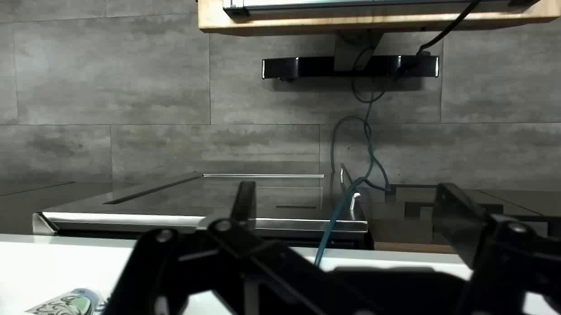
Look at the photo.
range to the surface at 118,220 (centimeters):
56.7
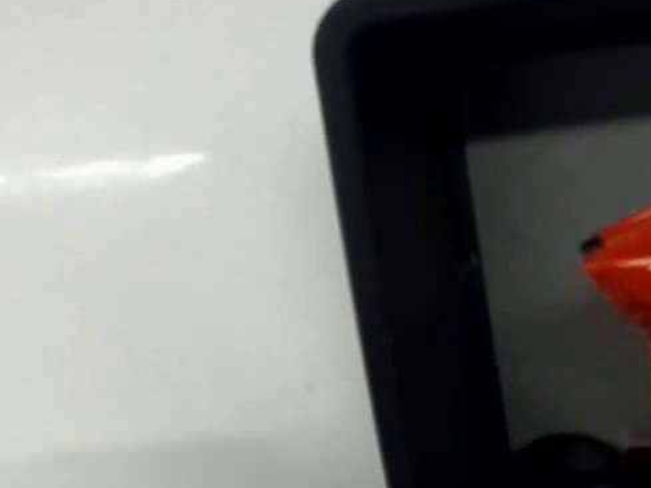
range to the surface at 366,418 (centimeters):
23.3
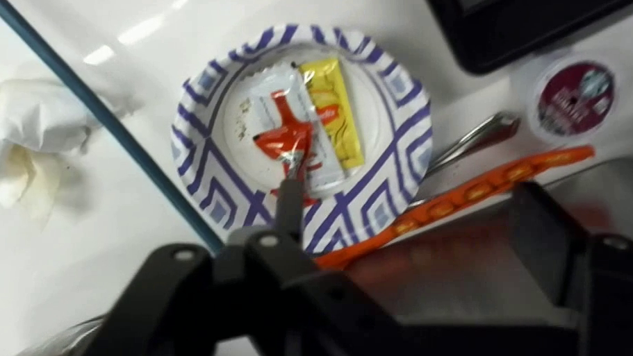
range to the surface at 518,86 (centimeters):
30.2
